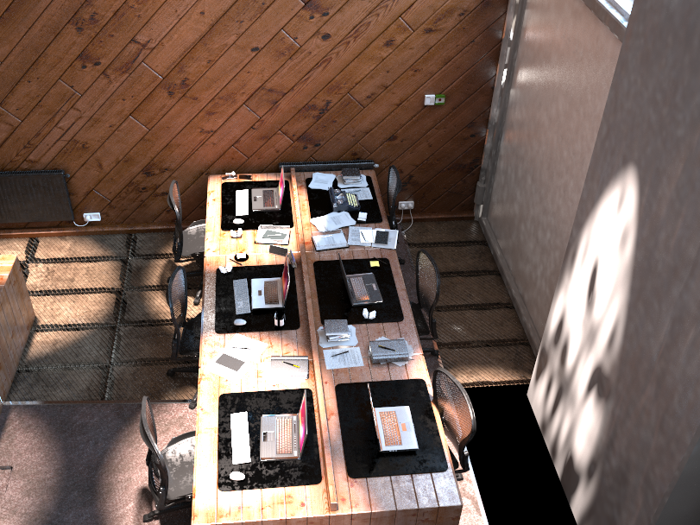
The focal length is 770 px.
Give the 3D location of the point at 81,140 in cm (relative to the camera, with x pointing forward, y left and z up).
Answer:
(764, 269, 122)

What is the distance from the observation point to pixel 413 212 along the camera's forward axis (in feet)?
28.4

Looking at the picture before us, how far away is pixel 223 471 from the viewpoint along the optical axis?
5057 millimetres

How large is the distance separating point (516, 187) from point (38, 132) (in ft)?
15.6

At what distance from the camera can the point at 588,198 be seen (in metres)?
5.16

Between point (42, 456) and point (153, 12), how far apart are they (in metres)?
3.97

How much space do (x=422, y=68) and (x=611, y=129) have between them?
10.3 feet

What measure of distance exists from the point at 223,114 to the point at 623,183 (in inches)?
169

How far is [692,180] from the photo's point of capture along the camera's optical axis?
3918mm

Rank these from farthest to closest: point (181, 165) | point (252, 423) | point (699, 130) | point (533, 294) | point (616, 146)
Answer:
point (181, 165) → point (533, 294) → point (252, 423) → point (616, 146) → point (699, 130)

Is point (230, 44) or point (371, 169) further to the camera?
point (371, 169)

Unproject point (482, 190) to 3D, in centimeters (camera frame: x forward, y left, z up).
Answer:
(842, -144, 79)

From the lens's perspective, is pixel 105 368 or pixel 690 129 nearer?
pixel 690 129

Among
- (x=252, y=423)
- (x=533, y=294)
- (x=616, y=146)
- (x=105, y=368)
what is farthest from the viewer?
(x=533, y=294)

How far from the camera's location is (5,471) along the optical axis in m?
5.84

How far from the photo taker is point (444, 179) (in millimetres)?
8443

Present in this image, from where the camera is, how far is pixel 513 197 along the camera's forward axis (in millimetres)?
7690

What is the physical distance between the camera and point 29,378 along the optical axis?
21.8 ft

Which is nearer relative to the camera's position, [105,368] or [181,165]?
[105,368]

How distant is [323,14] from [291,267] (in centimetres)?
239

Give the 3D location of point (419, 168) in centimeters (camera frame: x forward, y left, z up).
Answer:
(832, -75, 101)

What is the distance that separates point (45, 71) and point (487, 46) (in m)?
4.22

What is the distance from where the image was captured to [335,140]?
7976 millimetres
